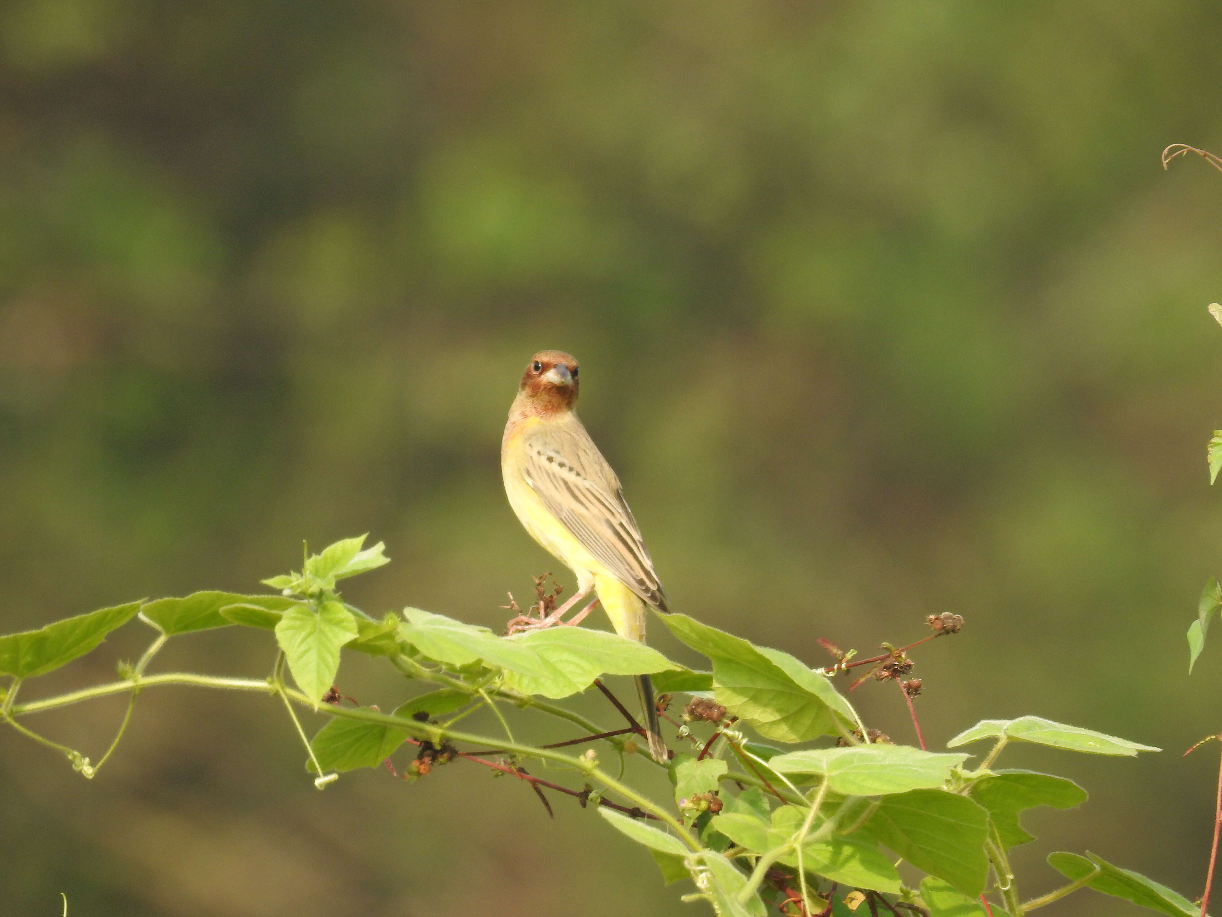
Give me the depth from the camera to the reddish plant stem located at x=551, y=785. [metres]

roughly 0.739 metres

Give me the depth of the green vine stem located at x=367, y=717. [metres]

roughly 0.719 metres

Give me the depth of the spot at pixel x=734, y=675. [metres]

roughly 0.739 metres

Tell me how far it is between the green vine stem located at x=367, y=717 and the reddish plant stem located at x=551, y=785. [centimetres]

roughly 7.6 centimetres

